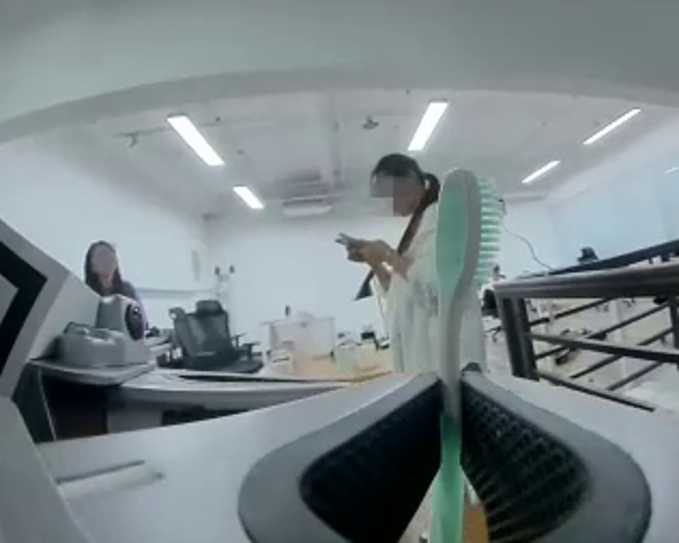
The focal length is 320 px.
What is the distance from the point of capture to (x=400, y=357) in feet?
3.623

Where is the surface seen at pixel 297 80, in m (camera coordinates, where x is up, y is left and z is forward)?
(0.910, 0.252, 1.474)

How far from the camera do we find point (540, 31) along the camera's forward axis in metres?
1.351

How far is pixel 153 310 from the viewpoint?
16.813 feet

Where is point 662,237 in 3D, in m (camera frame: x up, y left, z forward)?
(0.295, -4.606, 3.207)

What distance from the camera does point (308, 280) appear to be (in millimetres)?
5770

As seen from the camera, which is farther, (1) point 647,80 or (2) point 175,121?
(2) point 175,121

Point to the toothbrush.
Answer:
[454, 299]

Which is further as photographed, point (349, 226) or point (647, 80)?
point (349, 226)

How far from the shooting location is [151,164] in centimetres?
453.9

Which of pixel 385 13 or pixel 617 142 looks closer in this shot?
pixel 385 13

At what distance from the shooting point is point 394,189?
1.145 meters

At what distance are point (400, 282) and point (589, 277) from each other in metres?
0.600

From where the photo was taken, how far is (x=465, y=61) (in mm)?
1388

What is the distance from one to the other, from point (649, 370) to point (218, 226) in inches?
236.96

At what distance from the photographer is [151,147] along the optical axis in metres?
4.053

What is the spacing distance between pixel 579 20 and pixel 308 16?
175.6 cm

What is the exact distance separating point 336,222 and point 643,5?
5183 mm
